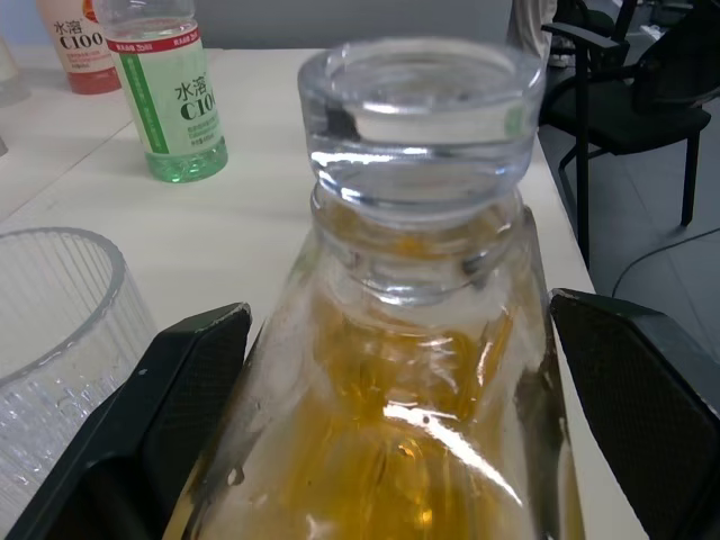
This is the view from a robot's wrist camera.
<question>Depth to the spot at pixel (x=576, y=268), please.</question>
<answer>The depth is 24.3 cm.</answer>
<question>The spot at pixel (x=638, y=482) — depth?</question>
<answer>The depth is 6.8 cm.</answer>
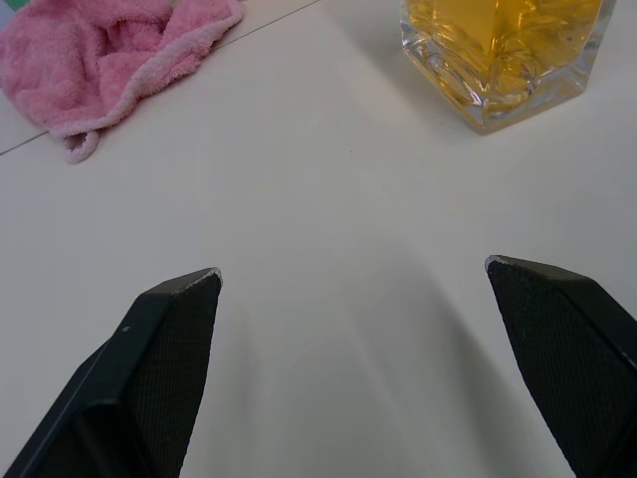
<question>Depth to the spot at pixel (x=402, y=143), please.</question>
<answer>The depth is 18.8 cm.</answer>
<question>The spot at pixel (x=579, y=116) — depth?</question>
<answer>The depth is 17.0 cm.</answer>
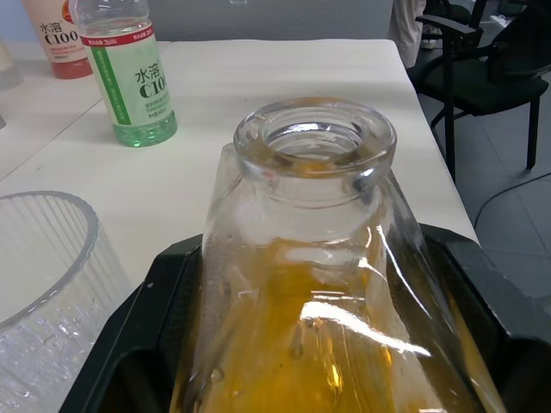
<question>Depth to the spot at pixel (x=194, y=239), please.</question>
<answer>The depth is 8.6 cm.</answer>
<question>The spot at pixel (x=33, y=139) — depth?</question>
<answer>The depth is 36.1 cm.</answer>
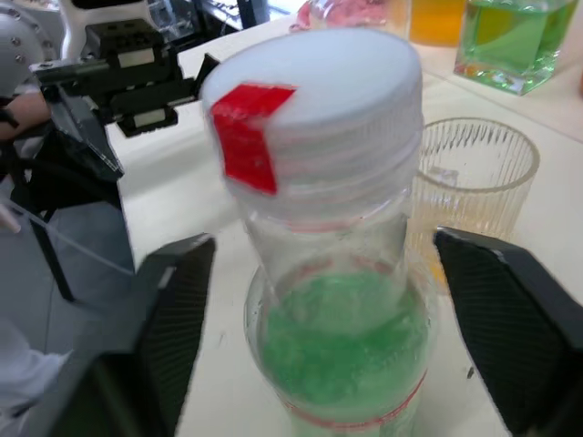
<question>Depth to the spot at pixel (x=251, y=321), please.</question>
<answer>The depth is 11.7 cm.</answer>
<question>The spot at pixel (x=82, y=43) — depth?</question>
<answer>The depth is 21.2 cm.</answer>
